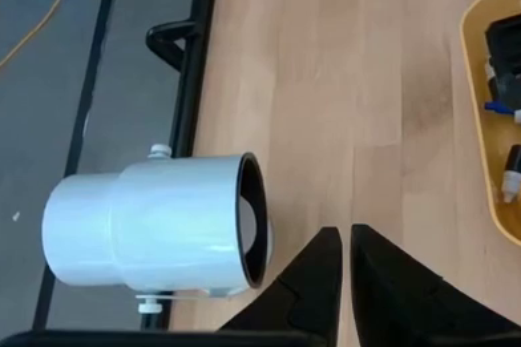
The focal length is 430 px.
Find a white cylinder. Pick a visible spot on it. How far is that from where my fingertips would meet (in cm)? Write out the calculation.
Where the fingertips would meet: pixel (348, 244), depth ≈ 11.0 cm
White cylinder: pixel (152, 242), depth ≈ 29.9 cm
Forward = object depth − fingertip depth = 29.9 − 11.0 = 18.9 cm
Right of the fingertips ≈ -11.9 cm
Down from the fingertips ≈ 3.2 cm
Distance = √(forward² + right² + down²) = √(18.9² + (-11.9)² + 3.2²) = 22.6 cm
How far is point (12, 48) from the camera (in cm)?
216.0
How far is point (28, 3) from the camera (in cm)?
223.1
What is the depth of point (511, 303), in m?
0.336
